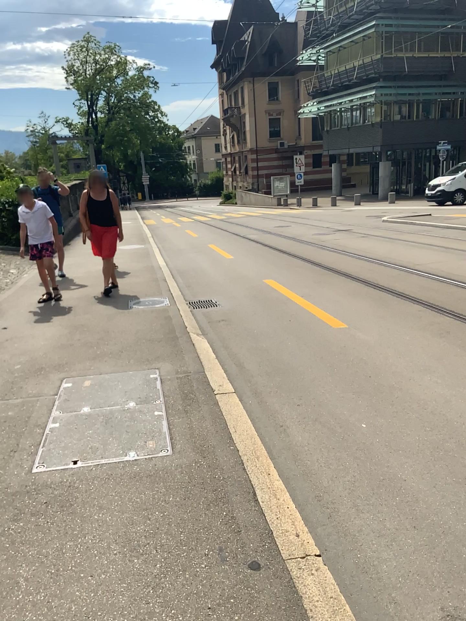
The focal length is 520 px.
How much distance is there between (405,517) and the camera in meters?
2.33

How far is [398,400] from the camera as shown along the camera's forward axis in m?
3.57

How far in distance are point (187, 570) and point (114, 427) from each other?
1352 millimetres

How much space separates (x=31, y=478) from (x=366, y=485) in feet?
5.53

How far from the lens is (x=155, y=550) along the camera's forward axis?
2.08 metres

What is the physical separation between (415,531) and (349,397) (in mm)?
1459

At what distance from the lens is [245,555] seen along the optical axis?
80.2 inches

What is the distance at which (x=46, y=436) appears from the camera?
3.07 m

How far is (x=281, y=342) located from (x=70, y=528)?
117 inches

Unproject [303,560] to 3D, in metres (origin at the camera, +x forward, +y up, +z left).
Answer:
(2.00, -0.98, -0.27)

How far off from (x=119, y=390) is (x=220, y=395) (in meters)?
0.75

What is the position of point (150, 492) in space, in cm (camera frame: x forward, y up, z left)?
(248, -90, 39)

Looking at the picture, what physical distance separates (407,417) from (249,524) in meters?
1.51

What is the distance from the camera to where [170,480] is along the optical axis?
2576mm

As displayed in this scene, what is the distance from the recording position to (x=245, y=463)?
2.70 m

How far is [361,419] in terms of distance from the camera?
3307 millimetres

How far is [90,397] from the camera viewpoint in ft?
11.9

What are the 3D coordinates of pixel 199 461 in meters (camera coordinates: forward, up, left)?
(2.76, -0.83, 0.17)
